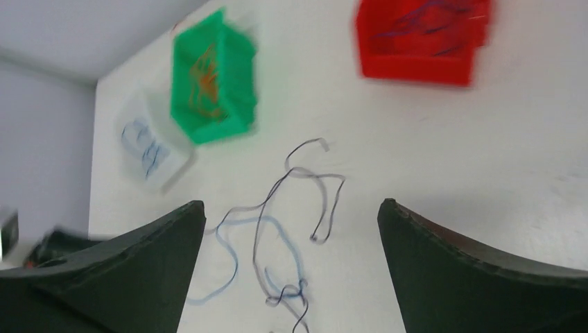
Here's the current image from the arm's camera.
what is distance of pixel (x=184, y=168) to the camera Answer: I'd estimate 56.2 cm.
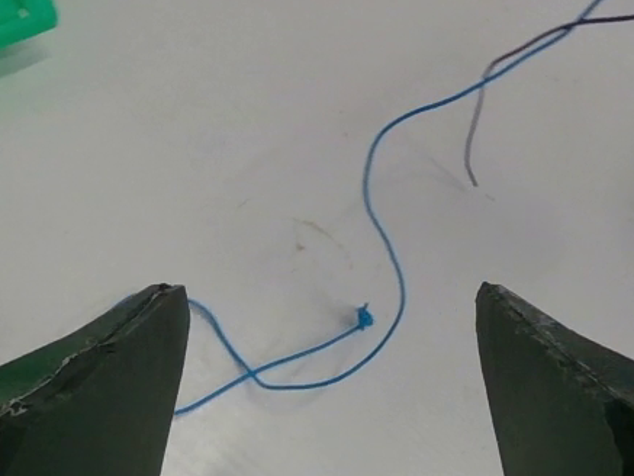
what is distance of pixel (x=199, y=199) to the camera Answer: I'd estimate 31.7 cm.
